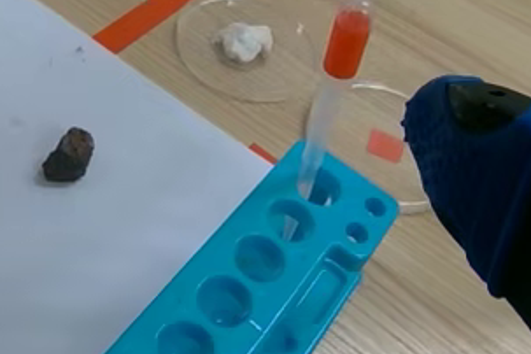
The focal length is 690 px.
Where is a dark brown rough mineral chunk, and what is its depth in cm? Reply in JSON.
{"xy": [69, 160], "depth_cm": 32.8}
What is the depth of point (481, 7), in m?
0.509
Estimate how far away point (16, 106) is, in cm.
36.4
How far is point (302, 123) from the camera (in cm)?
39.6
